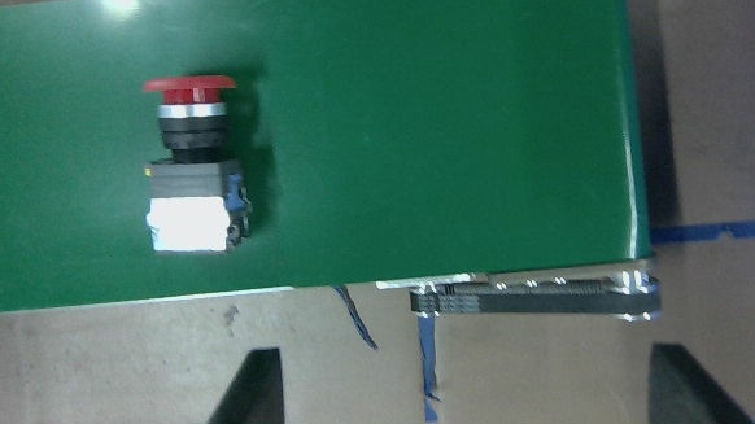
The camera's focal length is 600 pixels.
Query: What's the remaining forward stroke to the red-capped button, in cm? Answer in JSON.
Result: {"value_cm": 12.5}
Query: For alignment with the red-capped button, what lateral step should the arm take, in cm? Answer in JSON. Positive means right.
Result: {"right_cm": -11.9}
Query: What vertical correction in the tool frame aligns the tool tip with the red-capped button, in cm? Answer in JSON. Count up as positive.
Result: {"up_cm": 7.2}
